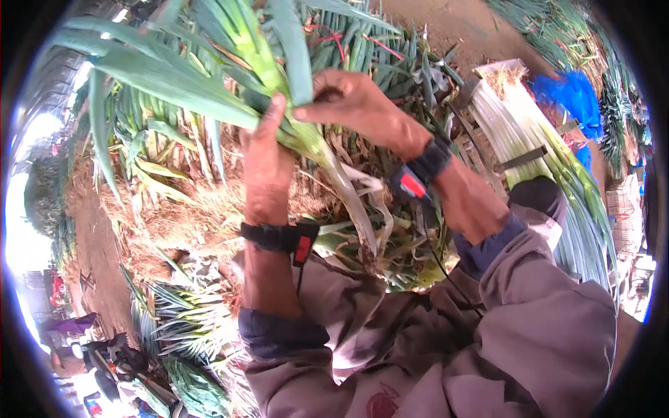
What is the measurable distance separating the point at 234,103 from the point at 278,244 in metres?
0.192

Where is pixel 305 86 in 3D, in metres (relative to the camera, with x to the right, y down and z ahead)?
(-0.033, -0.144, 0.223)

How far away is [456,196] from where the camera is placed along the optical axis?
25.5 cm

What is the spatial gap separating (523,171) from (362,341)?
2.038 feet

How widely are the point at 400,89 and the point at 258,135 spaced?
0.677 m

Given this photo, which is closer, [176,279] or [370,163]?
[370,163]

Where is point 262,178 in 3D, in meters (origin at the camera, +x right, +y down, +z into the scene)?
(-0.091, -0.037, 0.260)

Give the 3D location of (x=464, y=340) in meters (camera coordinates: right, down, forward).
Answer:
(0.232, 0.235, 0.272)

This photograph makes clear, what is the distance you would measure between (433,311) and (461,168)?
0.966 ft

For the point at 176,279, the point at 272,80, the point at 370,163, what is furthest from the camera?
the point at 176,279

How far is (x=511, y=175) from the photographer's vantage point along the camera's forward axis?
0.501 metres

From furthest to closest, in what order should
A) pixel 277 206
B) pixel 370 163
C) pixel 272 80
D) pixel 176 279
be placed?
pixel 176 279 > pixel 370 163 > pixel 277 206 > pixel 272 80

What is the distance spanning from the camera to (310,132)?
0.261 m

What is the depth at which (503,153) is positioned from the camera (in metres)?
0.502

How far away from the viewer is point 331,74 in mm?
224

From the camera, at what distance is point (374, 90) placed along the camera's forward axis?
224 mm

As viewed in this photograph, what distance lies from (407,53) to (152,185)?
110.2 cm

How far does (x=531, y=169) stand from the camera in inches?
15.67

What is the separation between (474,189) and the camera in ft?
0.785

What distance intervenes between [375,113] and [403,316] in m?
0.375

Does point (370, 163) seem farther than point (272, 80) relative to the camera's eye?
Yes

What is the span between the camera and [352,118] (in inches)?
9.22
